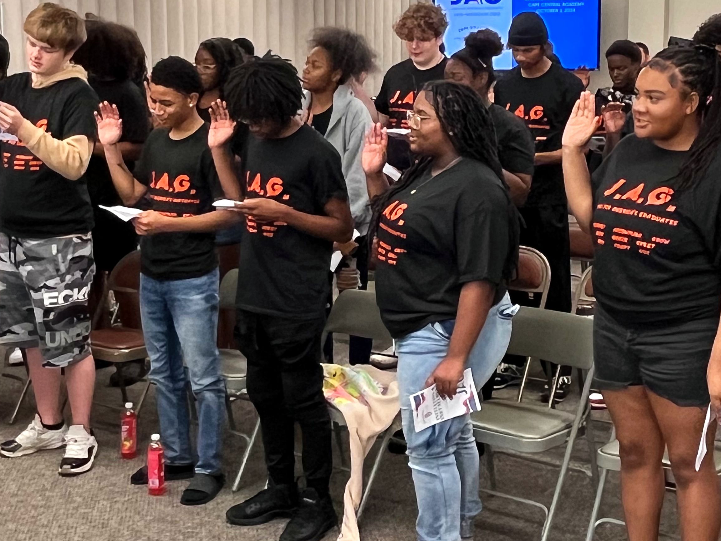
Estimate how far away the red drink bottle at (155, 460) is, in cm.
411.7
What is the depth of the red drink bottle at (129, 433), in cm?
449.2
